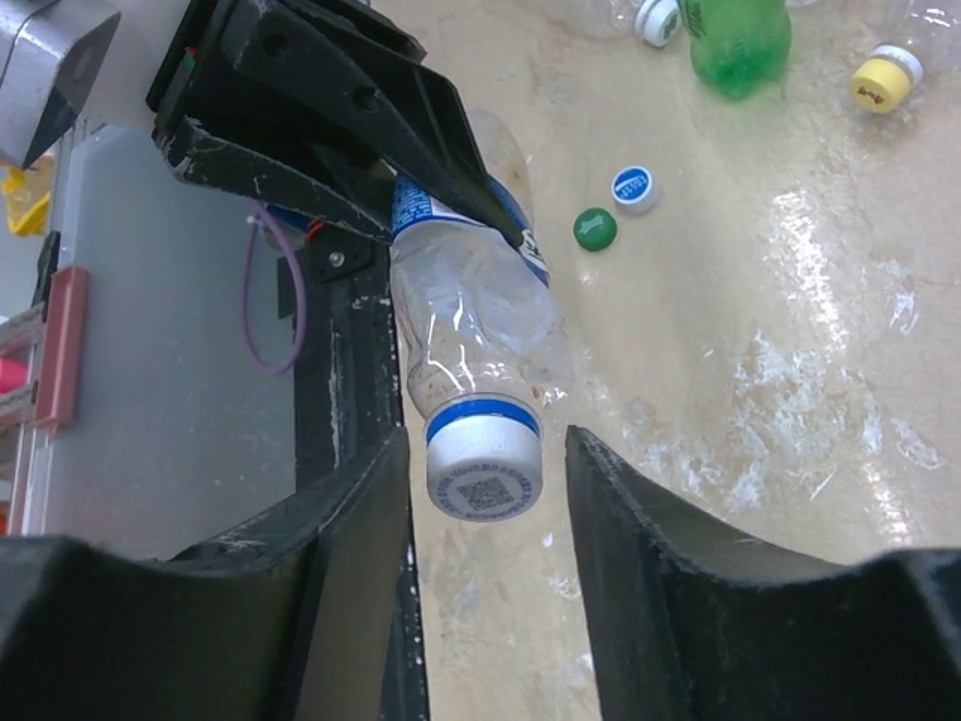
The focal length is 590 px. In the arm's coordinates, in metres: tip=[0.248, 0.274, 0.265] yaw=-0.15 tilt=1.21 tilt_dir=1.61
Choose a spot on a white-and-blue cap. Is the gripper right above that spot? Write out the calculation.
White-and-blue cap: at (484, 470)
Where the gripper would land: (486, 440)
Gap right in the picture ≈ 0.003 m
Gap up in the picture ≈ -0.009 m
Picture right, in the arm's axes = (cos(yaw), sin(yaw)) = (cos(-0.15), sin(-0.15)) = (0.989, -0.149)
Picture up, in the arm's axes = (-sin(yaw), cos(yaw)) = (0.149, 0.989)
Move = gap right * picture right + gap up * picture up = 0.003 * (0.989, -0.149) + (-0.009) * (0.149, 0.989) = (0.002, -0.009) m
Goal = tip + move = (0.248, 0.274) + (0.002, -0.009) = (0.250, 0.265) m
Length of the move = sqrt(0.002^2 + (-0.009)^2) = 0.009 m
Lined up (within 0.02 m)? 0.009 < 0.02, so yes
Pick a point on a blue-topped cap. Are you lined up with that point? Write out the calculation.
Blue-topped cap: at (634, 187)
Where the gripper would land: (486, 440)
Gap right in the picture ≈ -0.008 m, ignoring height (the point only appears right of the landing spot because of the viewpoint)
Gap up in the picture ≈ 0.211 m
Picture right, in the arm's axes = (cos(yaw), sin(yaw)) = (cos(-0.15), sin(-0.15)) = (0.989, -0.149)
Picture up, in the arm's axes = (-sin(yaw), cos(yaw)) = (0.149, 0.989)
Move = gap right * picture right + gap up * picture up = -0.008 * (0.989, -0.149) + 0.211 * (0.149, 0.989) = (0.024, 0.210) m
Goal = tip + move = (0.248, 0.274) + (0.024, 0.210) = (0.272, 0.484) m
Length of the move = sqrt(0.024^2 + 0.210^2) = 0.211 m
Lined up (within 0.02 m)? 0.211 >= 0.02, so no
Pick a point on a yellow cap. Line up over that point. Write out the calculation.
Yellow cap: at (885, 77)
Where the gripper would land: (486, 440)
Gap right in the picture ≈ 0.140 m
Gap up in the picture ≈ 0.217 m
Picture right, in the arm's axes = (cos(yaw), sin(yaw)) = (cos(-0.15), sin(-0.15)) = (0.989, -0.149)
Picture up, in the arm's axes = (-sin(yaw), cos(yaw)) = (0.149, 0.989)
Move = gap right * picture right + gap up * picture up = 0.140 * (0.989, -0.149) + 0.217 * (0.149, 0.989) = (0.171, 0.194) m
Goal = tip + move = (0.248, 0.274) + (0.171, 0.194) = (0.419, 0.468) m
Length of the move = sqrt(0.171^2 + 0.194^2) = 0.259 m
Lined up before moving (within 0.02 m)? 0.259 >= 0.02, so no
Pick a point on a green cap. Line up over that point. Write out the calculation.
Green cap: at (596, 229)
Where the gripper would land: (486, 440)
Gap right in the picture ≈ -0.036 m, ignoring height (the point only appears right of the landing spot because of the viewpoint)
Gap up in the picture ≈ 0.188 m
Picture right, in the arm's axes = (cos(yaw), sin(yaw)) = (cos(-0.15), sin(-0.15)) = (0.989, -0.149)
Picture up, in the arm's axes = (-sin(yaw), cos(yaw)) = (0.149, 0.989)
Move = gap right * picture right + gap up * picture up = -0.036 * (0.989, -0.149) + 0.188 * (0.149, 0.989) = (-0.008, 0.191) m
Goal = tip + move = (0.248, 0.274) + (-0.008, 0.191) = (0.240, 0.465) m
Length of the move = sqrt((-0.008)^2 + 0.191^2) = 0.191 m
Lined up before moving (within 0.02 m)? 0.191 >= 0.02, so no
